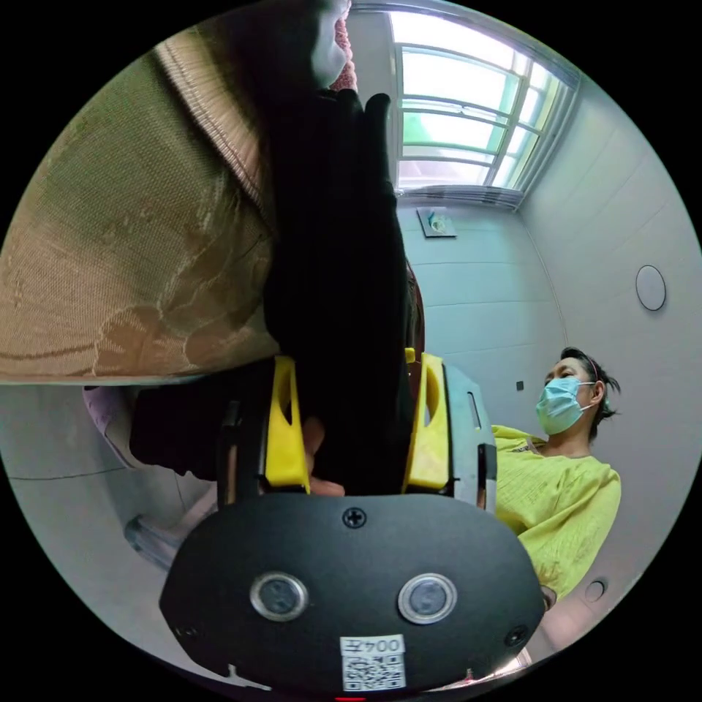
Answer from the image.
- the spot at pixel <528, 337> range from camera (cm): 226.2
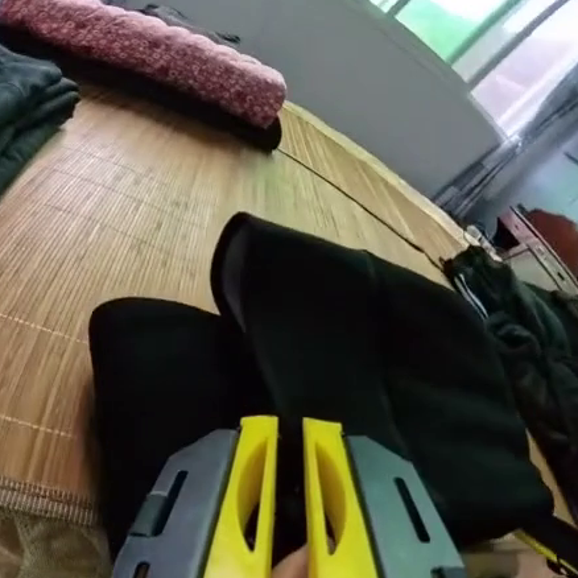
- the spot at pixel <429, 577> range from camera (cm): 5.7
